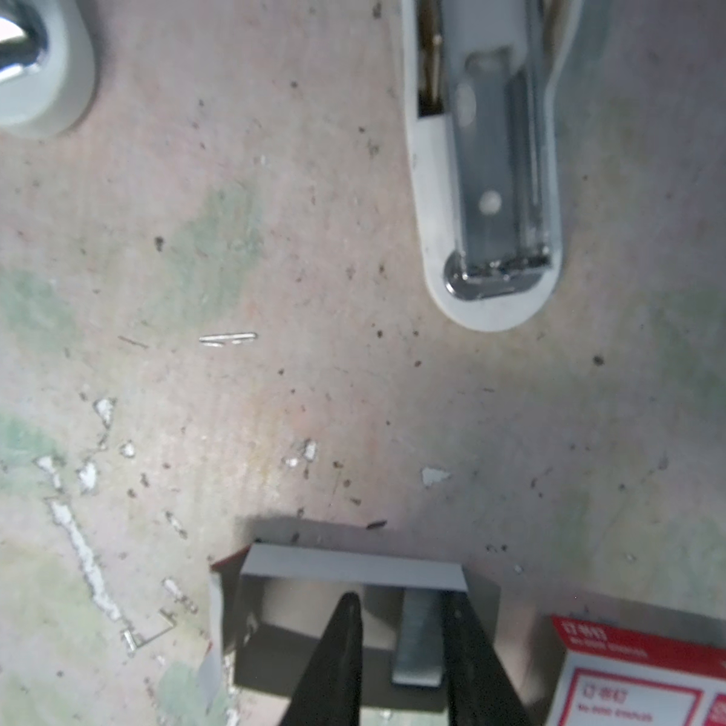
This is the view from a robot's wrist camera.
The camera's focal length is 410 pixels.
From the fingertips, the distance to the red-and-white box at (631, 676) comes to 5.6cm.
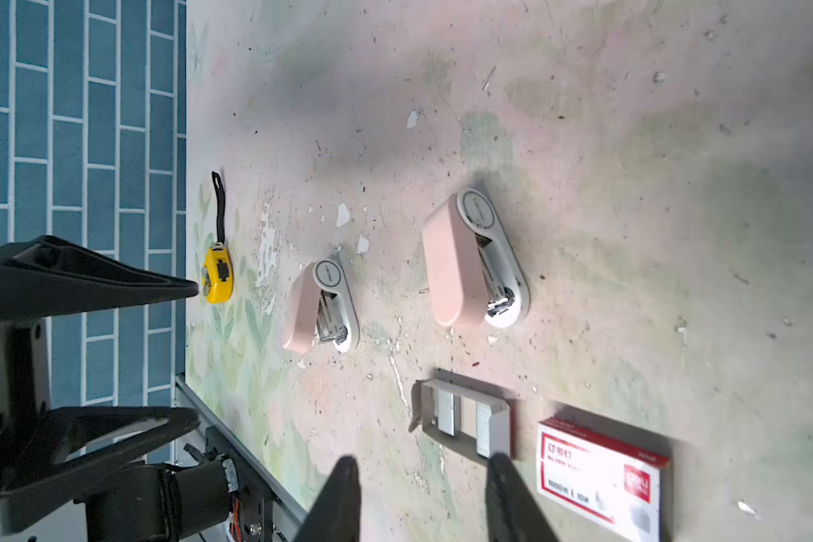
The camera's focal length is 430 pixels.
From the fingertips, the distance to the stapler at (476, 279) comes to 10.7cm.
